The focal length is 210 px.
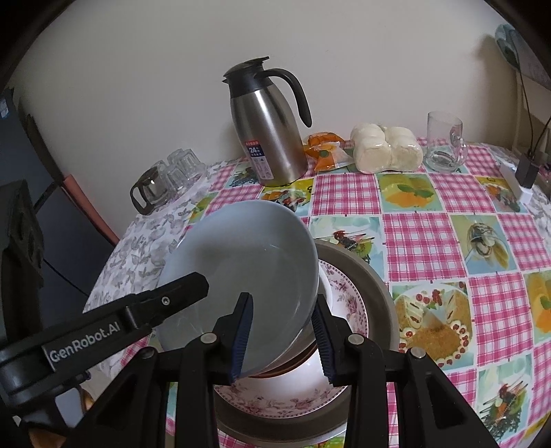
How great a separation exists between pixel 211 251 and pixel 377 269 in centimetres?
21.4

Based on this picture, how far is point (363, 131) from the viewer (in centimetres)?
37.0

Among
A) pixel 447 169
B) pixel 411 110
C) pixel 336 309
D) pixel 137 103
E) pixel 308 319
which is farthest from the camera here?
pixel 137 103

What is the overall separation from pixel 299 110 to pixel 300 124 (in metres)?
0.203

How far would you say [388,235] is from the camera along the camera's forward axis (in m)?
0.288

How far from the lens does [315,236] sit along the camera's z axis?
331 millimetres

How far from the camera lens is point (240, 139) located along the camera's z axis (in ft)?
1.298

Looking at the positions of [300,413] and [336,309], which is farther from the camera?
[336,309]

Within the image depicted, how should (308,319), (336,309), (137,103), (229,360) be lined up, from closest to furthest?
(229,360) < (308,319) < (336,309) < (137,103)

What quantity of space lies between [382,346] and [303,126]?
54.6cm

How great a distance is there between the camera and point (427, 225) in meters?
0.274

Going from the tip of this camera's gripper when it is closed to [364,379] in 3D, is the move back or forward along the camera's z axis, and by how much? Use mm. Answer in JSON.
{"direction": "back", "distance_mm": 75}

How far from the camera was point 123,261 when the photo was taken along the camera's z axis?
47.8 cm

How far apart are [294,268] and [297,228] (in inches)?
1.07

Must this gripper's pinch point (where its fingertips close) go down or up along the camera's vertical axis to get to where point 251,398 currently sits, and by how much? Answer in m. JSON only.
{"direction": "down", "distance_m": 0.116}

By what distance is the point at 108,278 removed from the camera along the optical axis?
45.4 cm

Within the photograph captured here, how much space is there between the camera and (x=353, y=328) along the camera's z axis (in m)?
0.187

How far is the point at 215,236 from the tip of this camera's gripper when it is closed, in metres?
0.074

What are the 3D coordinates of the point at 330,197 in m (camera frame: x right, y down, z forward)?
(0.093, -0.082, 0.375)

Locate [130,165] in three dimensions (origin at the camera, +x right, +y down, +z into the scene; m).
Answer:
(-0.684, -0.353, 0.746)

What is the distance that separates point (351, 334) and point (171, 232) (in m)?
0.501

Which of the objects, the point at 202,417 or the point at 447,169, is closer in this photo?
the point at 202,417

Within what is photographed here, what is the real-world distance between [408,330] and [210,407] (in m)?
0.236

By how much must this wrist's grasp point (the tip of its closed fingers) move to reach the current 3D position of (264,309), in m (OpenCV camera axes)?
(-0.011, 0.010, 0.012)

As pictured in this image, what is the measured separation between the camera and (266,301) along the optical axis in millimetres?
144

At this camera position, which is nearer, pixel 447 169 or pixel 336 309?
pixel 336 309

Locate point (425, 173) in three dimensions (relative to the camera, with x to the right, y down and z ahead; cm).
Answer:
(30.5, -14.5, 34.6)
